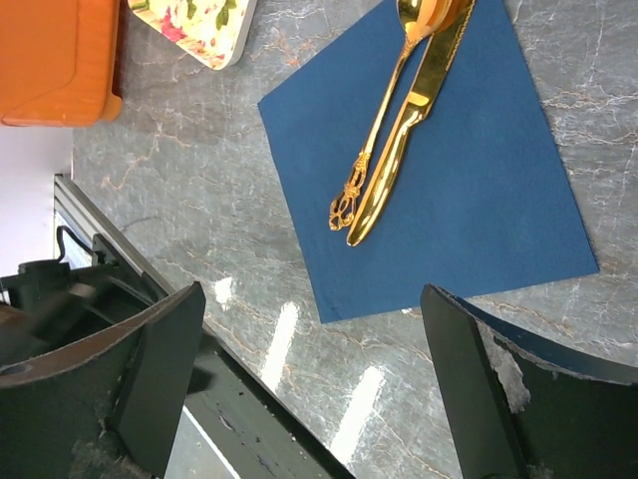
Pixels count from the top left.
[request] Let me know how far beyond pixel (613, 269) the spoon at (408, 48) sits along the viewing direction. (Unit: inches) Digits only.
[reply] 2.0
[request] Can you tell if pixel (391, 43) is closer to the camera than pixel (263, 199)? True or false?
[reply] True.
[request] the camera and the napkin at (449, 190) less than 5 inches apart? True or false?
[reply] False.
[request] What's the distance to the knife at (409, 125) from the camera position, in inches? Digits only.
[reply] 9.9
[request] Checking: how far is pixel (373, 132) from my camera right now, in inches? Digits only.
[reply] 10.7
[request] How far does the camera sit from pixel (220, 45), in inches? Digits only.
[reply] 14.4
